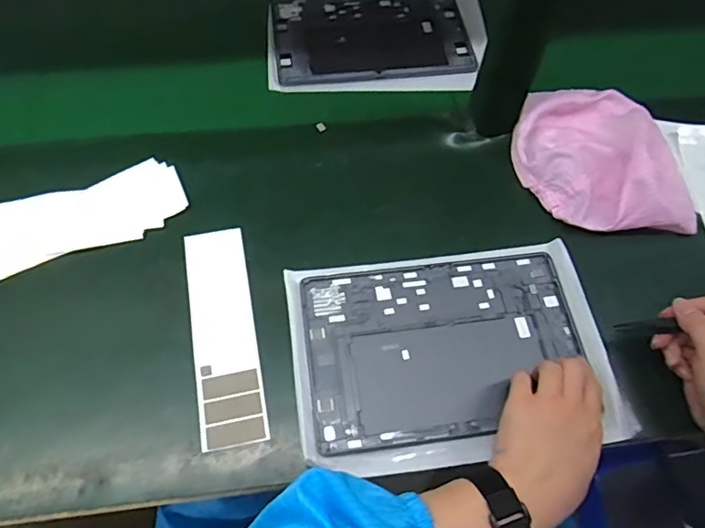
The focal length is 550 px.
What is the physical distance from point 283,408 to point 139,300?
0.181m

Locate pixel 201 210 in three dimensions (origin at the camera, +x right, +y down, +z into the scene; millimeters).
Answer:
(-160, -57, 581)

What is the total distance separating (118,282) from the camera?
1.784 ft

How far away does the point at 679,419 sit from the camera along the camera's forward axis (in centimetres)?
49.1

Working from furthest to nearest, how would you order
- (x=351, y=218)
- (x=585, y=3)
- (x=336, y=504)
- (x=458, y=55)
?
1. (x=585, y=3)
2. (x=458, y=55)
3. (x=351, y=218)
4. (x=336, y=504)

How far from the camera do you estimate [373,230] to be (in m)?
0.588

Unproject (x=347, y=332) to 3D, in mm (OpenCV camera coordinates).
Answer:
(-5, 64, 517)

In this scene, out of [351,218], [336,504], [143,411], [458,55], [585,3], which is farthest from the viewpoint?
[585,3]

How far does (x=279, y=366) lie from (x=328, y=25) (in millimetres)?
497

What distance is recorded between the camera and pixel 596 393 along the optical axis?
461mm

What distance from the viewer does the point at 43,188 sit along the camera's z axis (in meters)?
0.588

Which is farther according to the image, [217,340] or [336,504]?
[217,340]

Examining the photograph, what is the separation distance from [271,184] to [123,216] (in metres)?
0.156

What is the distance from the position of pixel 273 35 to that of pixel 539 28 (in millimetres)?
366

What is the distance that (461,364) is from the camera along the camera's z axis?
0.509 metres

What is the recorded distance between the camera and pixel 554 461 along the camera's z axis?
16.31 inches

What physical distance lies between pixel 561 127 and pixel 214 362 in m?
0.457

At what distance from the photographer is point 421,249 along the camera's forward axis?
0.567 meters

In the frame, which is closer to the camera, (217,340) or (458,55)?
(217,340)

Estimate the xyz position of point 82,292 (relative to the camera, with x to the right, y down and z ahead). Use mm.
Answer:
(-264, 28, 539)

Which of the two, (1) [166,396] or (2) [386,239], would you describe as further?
(2) [386,239]

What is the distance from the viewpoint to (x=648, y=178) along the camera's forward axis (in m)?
0.553

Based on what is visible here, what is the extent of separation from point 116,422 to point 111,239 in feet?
0.610
